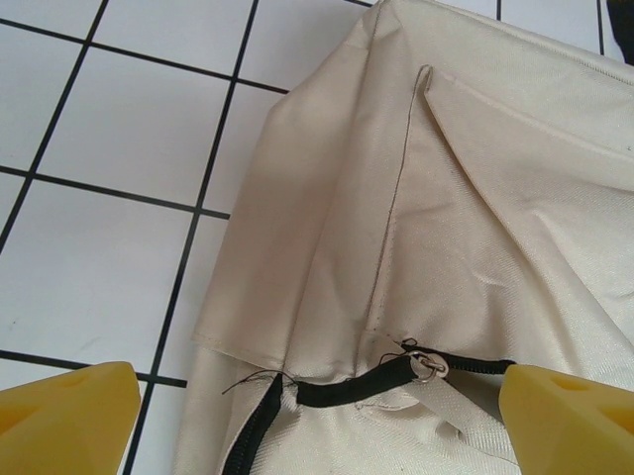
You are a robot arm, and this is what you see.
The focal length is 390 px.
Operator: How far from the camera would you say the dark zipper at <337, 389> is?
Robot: Depth: 0.155 m.
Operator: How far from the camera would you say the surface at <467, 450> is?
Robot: Depth: 0.164 m.
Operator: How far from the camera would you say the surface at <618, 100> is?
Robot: Depth: 0.224 m.
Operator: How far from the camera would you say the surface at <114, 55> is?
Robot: Depth: 0.262 m.
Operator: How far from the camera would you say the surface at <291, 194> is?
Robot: Depth: 0.195 m.
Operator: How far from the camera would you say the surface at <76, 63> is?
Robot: Depth: 0.256 m.
